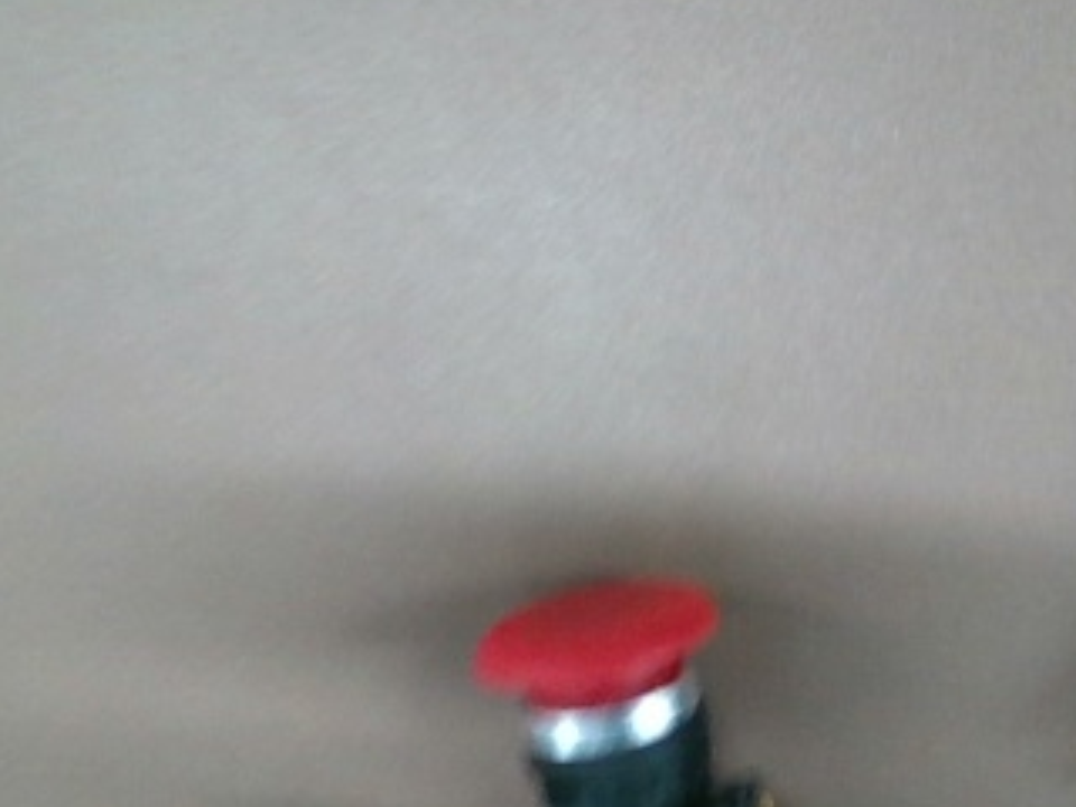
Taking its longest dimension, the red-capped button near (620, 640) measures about 36 millimetres.
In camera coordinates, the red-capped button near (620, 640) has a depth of 199 millimetres.
